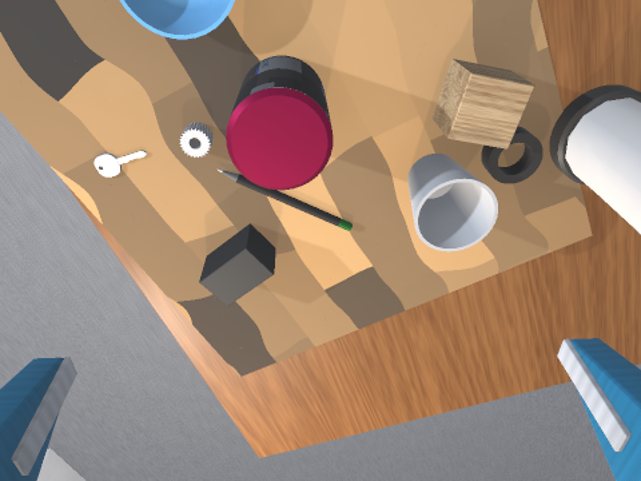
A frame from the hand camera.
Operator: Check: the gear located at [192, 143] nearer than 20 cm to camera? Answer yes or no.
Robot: no
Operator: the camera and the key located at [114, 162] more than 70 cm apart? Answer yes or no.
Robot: no
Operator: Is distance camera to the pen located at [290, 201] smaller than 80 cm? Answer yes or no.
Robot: yes
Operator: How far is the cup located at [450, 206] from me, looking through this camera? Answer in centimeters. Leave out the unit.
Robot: 45.4
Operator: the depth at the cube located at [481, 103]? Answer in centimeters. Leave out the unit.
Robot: 37.3
